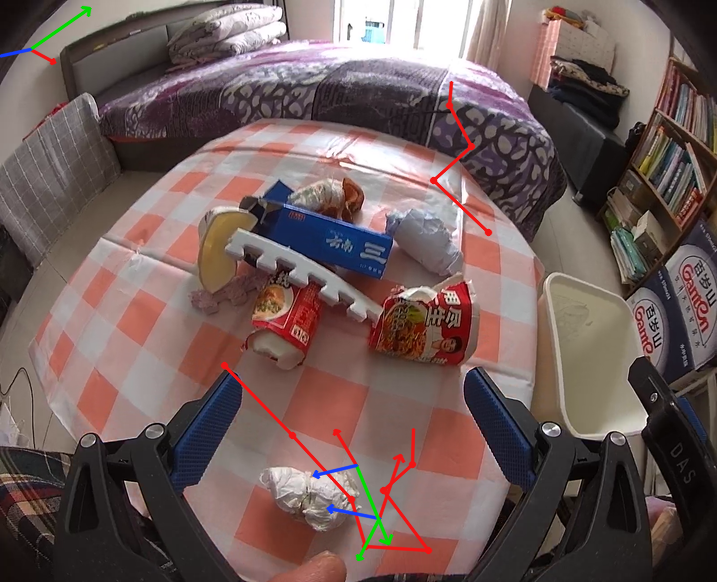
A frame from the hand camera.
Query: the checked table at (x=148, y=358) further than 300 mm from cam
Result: nope
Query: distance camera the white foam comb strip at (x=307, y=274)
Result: ~189 mm
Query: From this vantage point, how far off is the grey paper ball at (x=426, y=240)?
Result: ~232 mm
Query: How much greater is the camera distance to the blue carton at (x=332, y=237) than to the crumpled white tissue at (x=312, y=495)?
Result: ~76 mm
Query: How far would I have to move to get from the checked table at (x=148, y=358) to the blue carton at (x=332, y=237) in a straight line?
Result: ~201 mm
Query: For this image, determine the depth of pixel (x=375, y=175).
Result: ~351 mm
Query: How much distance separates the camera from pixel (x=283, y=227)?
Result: ~206 mm
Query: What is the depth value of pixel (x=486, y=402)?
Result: ~87 mm
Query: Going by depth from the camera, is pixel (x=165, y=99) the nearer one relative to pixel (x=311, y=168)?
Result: nope
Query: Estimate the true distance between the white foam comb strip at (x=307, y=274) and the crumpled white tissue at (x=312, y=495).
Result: ~146 mm
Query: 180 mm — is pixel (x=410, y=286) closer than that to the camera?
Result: nope
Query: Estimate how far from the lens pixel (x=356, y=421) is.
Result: ~189 mm
